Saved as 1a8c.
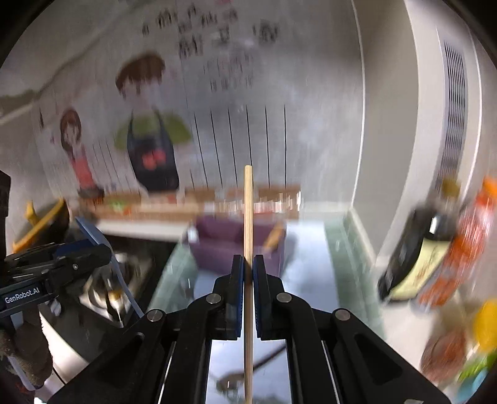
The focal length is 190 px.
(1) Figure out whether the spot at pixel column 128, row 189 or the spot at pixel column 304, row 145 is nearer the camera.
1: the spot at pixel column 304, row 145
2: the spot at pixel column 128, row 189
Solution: 1
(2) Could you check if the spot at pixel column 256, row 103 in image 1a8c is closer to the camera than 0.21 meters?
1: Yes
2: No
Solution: 2
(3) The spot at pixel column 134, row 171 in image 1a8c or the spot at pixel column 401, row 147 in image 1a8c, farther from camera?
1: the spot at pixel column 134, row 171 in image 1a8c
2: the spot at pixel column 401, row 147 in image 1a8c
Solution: 1
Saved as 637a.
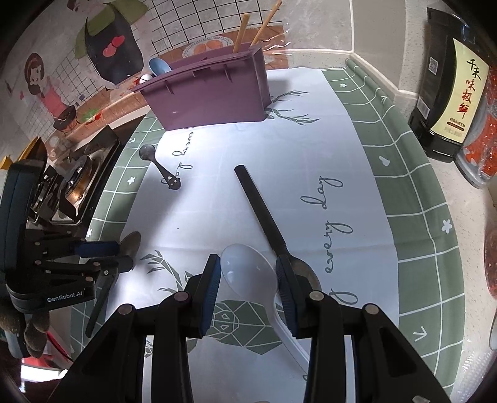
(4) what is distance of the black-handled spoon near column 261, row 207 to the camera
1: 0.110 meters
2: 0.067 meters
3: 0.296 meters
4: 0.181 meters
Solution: 4
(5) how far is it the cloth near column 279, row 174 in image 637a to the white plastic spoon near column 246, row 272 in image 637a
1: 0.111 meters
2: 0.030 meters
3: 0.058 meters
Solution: 1
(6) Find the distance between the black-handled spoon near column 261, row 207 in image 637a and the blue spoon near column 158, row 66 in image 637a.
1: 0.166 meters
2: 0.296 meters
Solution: 2
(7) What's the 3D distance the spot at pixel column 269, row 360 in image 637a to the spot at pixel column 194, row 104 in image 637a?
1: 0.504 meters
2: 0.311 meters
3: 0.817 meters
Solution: 2
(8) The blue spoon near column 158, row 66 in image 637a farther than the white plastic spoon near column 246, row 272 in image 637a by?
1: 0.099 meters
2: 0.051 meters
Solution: 1
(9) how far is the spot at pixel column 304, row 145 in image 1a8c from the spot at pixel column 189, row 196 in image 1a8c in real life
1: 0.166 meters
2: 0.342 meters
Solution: 2
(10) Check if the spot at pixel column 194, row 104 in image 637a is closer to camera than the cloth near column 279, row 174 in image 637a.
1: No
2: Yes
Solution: 1
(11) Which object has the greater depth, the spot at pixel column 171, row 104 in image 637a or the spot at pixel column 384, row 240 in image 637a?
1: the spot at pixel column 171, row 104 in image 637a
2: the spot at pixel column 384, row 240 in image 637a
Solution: 1
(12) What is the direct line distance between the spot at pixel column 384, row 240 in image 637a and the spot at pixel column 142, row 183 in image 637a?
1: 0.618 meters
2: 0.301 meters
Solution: 2
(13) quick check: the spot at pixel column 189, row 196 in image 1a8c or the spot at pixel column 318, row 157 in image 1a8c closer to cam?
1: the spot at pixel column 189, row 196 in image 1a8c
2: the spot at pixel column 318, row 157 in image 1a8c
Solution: 2
